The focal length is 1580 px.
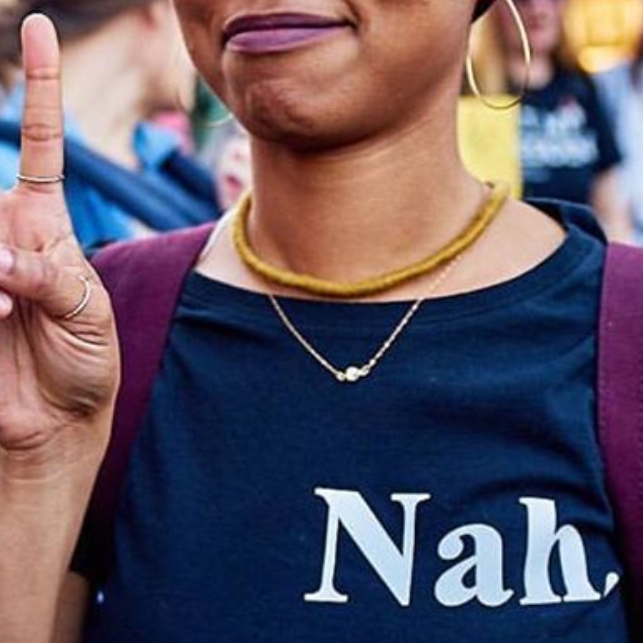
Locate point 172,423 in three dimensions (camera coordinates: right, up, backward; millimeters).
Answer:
(-145, -100, -1551)

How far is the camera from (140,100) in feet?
11.2

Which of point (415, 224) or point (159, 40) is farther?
point (159, 40)

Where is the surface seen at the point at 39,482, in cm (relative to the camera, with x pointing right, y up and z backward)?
(-25, -14, -143)

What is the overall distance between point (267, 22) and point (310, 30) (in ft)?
0.15

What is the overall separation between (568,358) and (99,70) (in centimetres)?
208

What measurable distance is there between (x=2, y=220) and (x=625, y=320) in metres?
0.60

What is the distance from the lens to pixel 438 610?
1449 millimetres

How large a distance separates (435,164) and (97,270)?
14.7 inches

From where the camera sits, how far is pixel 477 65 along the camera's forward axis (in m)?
5.51

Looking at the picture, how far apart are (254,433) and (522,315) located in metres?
0.29

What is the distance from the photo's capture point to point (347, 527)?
1470 mm

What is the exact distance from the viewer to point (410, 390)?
1.51 m

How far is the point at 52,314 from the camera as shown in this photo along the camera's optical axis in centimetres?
140

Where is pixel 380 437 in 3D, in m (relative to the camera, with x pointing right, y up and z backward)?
(0.06, -0.11, -1.50)

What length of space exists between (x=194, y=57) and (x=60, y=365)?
1.20 feet

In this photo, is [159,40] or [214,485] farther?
[159,40]

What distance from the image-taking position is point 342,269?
163cm

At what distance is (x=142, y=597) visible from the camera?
1500 millimetres

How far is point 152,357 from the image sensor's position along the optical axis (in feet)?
5.19

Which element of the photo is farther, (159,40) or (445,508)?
(159,40)
